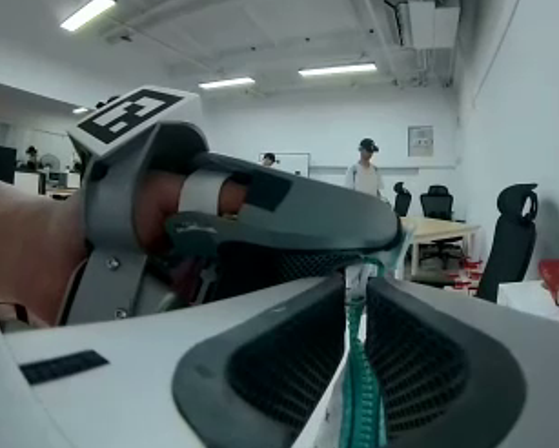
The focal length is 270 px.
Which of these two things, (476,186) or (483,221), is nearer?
(483,221)

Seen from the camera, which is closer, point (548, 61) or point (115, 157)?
point (115, 157)

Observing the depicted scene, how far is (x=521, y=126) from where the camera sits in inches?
40.87

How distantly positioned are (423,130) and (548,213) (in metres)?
3.916

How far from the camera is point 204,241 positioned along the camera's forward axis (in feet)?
0.471

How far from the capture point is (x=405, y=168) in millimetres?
4415

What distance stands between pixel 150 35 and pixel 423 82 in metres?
4.794

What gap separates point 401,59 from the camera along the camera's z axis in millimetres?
3402

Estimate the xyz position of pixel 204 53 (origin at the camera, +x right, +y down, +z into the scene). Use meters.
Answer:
(-1.557, -3.034, 4.572)

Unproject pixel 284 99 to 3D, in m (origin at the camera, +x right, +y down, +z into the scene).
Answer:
(0.026, -2.530, 5.318)

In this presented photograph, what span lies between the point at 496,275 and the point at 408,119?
159.23 inches

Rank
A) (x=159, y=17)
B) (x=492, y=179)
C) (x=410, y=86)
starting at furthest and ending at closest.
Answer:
(x=410, y=86)
(x=159, y=17)
(x=492, y=179)

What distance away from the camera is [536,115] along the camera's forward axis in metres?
0.832

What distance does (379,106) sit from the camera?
14.466 ft

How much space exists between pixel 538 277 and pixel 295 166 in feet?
15.715

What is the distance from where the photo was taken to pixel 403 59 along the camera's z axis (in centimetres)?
339.3

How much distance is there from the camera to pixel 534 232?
71.0cm

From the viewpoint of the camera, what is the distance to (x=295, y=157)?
17.679ft

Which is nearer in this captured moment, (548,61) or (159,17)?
(548,61)

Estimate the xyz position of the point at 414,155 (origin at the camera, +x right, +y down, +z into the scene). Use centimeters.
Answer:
(232.8, -112.7, 429.1)

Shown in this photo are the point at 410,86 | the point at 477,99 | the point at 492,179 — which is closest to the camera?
the point at 492,179

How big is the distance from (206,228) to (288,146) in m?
5.536

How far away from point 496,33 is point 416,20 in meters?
1.085
